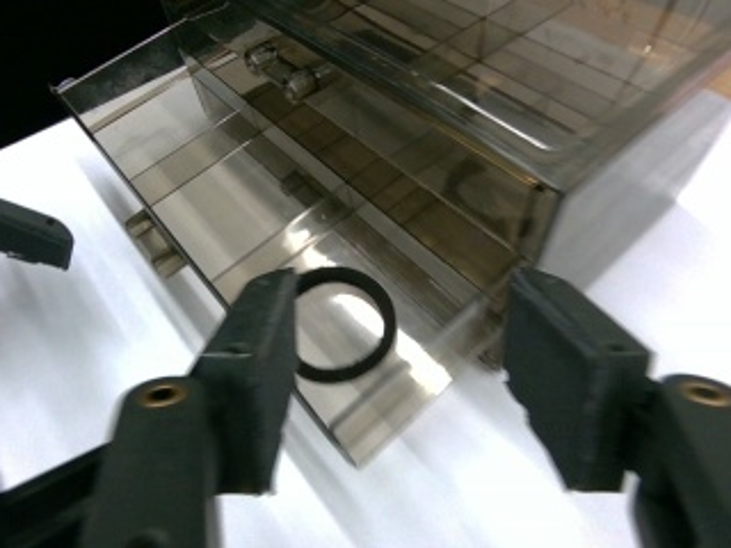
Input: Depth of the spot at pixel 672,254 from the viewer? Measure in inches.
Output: The z-distance from the camera to the spot at pixel 672,254 is 9.0 in.
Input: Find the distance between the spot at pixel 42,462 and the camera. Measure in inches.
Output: The spot at pixel 42,462 lies at roughly 7.7 in from the camera.
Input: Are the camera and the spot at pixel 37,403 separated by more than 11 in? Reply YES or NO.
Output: NO
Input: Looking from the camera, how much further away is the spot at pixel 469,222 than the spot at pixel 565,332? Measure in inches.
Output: From the viewpoint, the spot at pixel 469,222 is farther than the spot at pixel 565,332 by approximately 3.0 in.
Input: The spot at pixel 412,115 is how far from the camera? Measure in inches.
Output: The depth at the spot at pixel 412,115 is 5.7 in.
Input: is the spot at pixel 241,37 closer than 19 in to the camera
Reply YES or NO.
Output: YES
